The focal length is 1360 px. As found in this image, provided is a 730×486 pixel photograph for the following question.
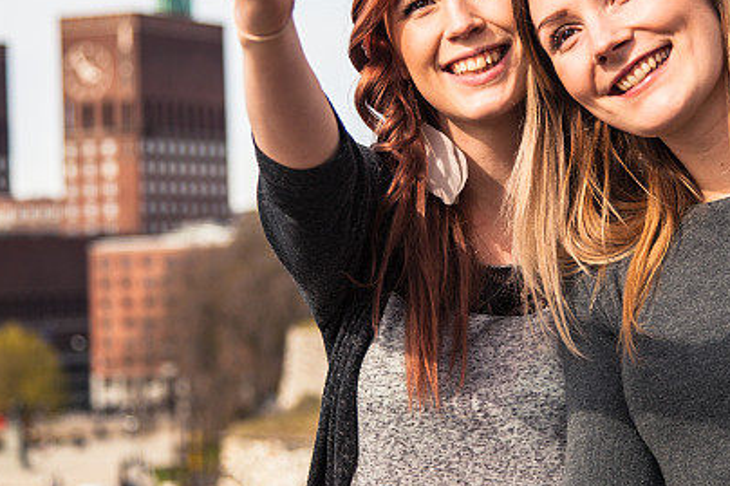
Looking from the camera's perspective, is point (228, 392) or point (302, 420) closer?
point (302, 420)

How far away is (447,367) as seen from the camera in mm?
2181

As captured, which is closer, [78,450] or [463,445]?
[463,445]

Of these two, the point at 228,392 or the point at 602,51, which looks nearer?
the point at 602,51

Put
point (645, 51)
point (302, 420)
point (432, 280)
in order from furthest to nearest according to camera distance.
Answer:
point (302, 420) → point (432, 280) → point (645, 51)

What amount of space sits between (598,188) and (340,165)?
0.42 m

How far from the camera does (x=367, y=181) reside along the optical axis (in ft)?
7.08

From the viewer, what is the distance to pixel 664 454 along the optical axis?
6.11 feet

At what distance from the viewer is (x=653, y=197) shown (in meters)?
2.01

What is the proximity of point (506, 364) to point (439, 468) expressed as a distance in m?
0.20

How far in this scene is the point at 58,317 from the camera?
79261 mm

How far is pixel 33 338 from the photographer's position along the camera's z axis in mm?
64547

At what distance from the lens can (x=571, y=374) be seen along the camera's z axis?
6.49ft

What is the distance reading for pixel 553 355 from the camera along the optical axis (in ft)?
7.07

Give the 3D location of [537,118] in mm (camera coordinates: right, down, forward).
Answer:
(276, -199, 2156)

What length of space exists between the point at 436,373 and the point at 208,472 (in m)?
27.1

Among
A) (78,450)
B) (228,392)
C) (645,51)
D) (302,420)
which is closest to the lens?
(645,51)

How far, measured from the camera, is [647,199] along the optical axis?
2080mm

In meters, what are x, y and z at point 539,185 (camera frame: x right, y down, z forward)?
(0.28, -0.09, 2.15)

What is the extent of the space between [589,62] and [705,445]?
1.80 ft

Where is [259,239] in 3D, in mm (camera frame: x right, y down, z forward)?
(-2934, -112, 38103)

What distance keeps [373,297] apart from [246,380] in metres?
33.8

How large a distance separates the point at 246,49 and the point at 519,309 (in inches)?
27.9
